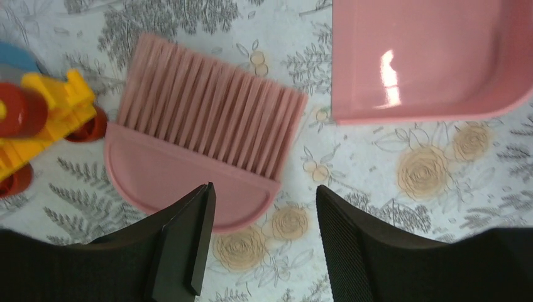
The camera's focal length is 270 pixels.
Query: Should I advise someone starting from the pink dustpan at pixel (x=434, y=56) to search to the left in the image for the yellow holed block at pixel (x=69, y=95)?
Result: Yes
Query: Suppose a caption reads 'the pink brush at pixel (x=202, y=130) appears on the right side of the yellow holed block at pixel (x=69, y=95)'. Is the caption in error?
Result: No
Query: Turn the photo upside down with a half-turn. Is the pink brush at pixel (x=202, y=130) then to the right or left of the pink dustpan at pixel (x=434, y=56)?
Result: Right
